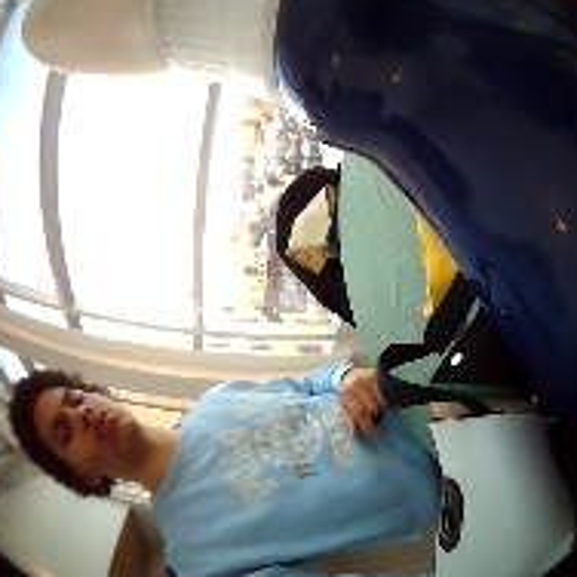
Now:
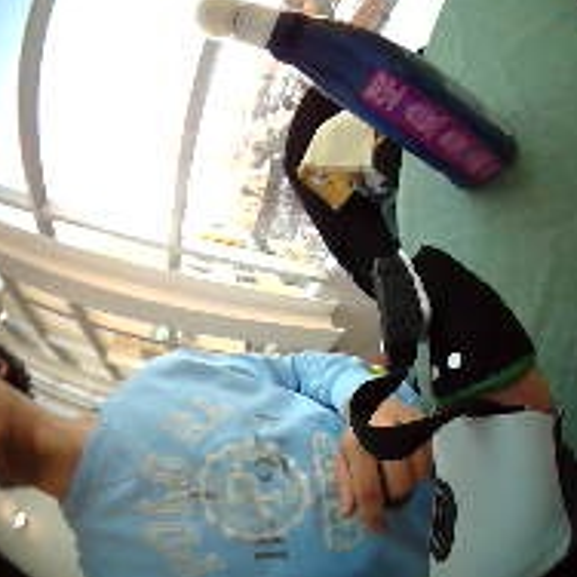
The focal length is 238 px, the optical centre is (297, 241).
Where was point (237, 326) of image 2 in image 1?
hidden
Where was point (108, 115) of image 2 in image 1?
[124, 222]
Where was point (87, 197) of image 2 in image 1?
[110, 294]
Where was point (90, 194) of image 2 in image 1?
[113, 291]
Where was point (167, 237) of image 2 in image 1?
[187, 322]
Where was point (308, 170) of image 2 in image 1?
[293, 252]
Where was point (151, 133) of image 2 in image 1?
[163, 234]
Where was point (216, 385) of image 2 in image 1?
[255, 391]
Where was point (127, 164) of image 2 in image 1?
[145, 262]
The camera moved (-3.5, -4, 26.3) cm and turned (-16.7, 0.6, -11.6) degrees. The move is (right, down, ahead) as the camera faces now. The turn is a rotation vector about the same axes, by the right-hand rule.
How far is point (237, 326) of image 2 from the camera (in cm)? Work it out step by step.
In image 1: hidden, so can't triangulate
Depth by eye ≈ 134.6 cm
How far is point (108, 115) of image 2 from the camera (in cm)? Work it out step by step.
In image 1: (124, 222)
Lens distortion: too large to triangulate
Depth by eye ≈ 111.6 cm
